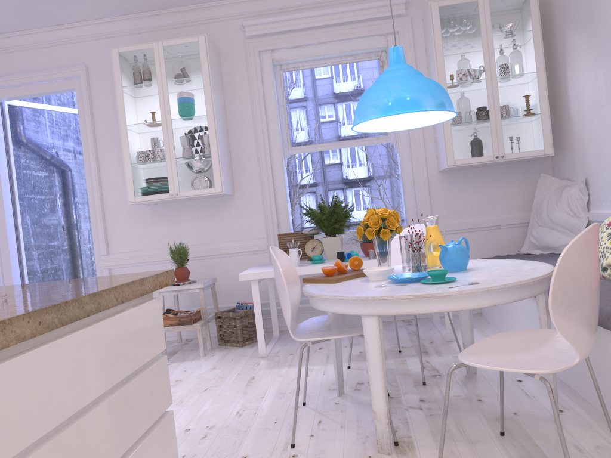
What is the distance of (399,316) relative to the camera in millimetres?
4574

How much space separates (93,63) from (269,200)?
6.69 ft

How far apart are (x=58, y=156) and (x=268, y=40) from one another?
2.66 meters

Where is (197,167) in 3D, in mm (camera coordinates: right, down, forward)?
(-886, -503, 4351)

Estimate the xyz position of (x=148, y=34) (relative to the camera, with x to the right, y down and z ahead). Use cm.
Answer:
(-142, -175, 477)

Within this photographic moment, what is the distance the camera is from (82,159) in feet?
19.3

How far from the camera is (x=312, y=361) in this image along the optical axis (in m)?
3.55

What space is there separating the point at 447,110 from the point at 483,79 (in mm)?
1725

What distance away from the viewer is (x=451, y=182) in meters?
4.55

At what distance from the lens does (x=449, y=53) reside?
4.14 m

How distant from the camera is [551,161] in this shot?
4466 mm

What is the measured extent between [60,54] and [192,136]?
1640 mm

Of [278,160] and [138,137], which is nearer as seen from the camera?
[138,137]

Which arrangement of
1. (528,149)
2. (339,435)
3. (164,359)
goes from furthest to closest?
(528,149)
(339,435)
(164,359)

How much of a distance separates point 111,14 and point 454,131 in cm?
313

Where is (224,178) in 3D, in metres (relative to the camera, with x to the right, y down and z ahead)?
(-0.68, -0.42, 4.42)

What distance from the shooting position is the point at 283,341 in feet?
13.9

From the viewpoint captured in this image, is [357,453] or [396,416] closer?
[357,453]

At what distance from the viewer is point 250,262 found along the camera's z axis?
474 centimetres

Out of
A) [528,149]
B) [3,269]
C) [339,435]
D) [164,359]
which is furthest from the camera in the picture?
[3,269]

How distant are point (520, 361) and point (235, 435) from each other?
1.36 meters

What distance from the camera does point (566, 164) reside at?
4.18 meters
